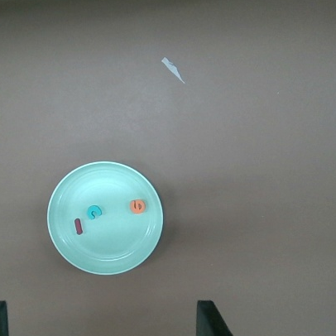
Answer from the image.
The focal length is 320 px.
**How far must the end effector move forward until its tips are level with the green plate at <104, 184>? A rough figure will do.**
Something like 40 cm.

